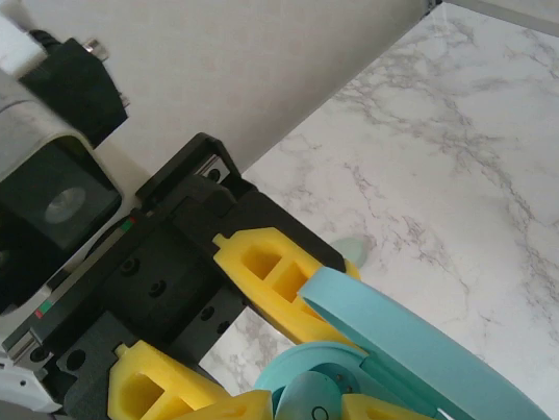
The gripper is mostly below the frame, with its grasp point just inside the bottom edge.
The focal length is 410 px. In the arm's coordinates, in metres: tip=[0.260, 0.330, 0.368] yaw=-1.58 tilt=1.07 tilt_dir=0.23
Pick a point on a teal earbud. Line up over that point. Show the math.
Teal earbud: at (310, 417)
Going straight down, the gripper lands at: (306, 409)
Gap right in the picture ≈ 0.003 m
Gap up in the picture ≈ -0.003 m
Picture right, in the arm's axes = (cos(yaw), sin(yaw)) = (cos(-1.58), sin(-1.58)) = (-0.009, -1.000)
Picture up, in the arm's axes = (-sin(yaw), cos(yaw)) = (1.000, -0.009)
Move = gap right × picture right + gap up × picture up = 0.003 × (-0.009, -1.000) + (-0.003) × (1.000, -0.009) = (-0.003, -0.003) m
New position = tip + move = (0.260, 0.330) + (-0.003, -0.003) = (0.257, 0.327) m
Distance to move = √((-0.003)² + (-0.003)²) = 0.004 m
Lined up before the move (within 0.02 m)? 0.004 < 0.02, so yes
